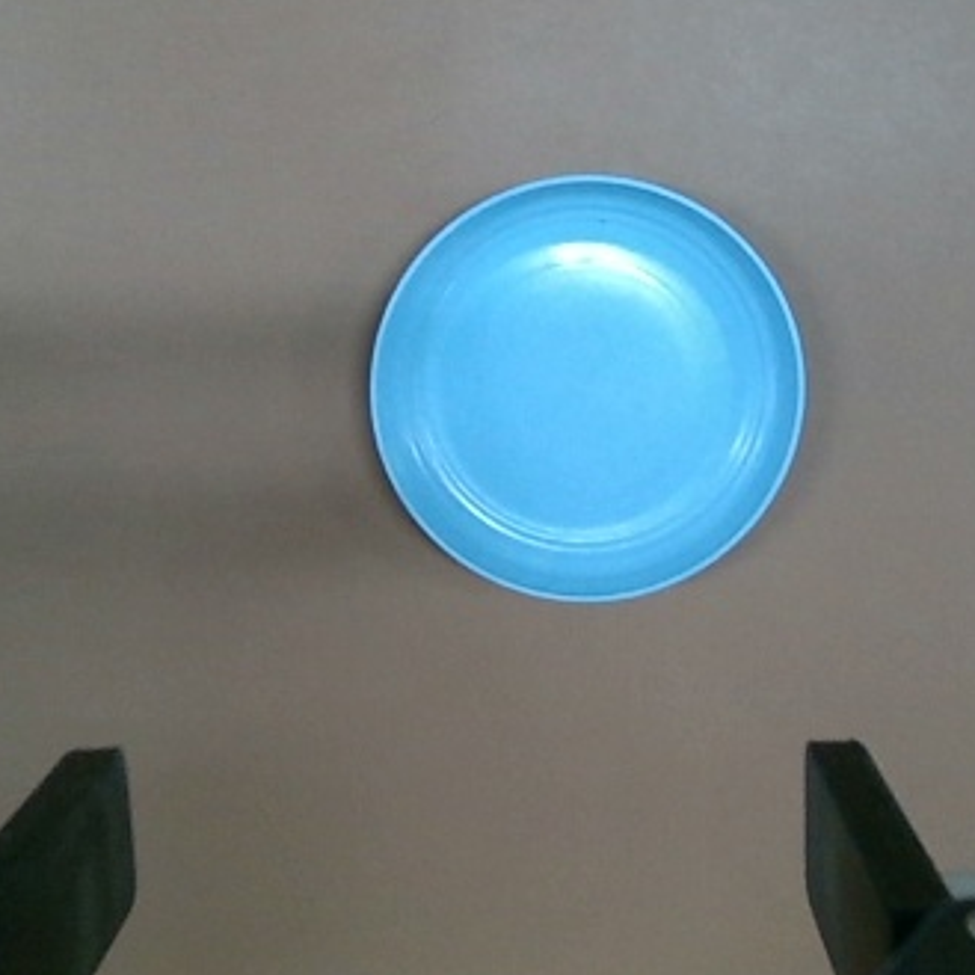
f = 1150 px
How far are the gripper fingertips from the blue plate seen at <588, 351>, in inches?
14.8
